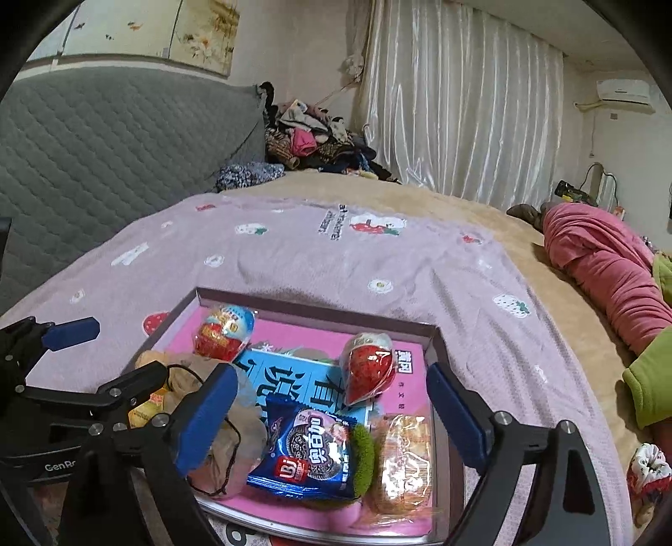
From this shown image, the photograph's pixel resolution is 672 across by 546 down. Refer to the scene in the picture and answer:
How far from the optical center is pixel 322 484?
12.9cm

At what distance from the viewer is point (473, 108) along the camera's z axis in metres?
1.700

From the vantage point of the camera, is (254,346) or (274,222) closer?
(254,346)

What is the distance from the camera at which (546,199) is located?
2.020m

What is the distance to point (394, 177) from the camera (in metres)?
2.085

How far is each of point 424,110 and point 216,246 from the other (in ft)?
7.541

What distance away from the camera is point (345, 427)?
0.541 ft

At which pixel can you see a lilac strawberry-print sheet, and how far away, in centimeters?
[378,261], 44.3 centimeters

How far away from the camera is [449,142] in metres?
1.922

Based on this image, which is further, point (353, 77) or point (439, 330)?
point (353, 77)

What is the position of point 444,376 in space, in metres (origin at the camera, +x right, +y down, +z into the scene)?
(0.047, 0.035, 0.098)

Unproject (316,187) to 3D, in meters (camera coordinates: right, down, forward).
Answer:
(-0.074, -0.440, 1.013)

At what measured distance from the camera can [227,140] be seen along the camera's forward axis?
3.346 ft

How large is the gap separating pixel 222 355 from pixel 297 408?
3.97 inches

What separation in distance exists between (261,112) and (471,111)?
6.241ft

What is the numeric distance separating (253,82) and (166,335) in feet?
6.731

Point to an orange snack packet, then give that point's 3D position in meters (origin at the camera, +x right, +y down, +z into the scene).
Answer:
(405, 462), at (0.051, 0.120, 0.150)

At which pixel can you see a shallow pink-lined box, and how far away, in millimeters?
[439, 349], 261 millimeters

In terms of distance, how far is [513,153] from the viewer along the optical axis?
1857 millimetres

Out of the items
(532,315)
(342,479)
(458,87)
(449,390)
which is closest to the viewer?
(449,390)

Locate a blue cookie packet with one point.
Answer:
[311, 454]
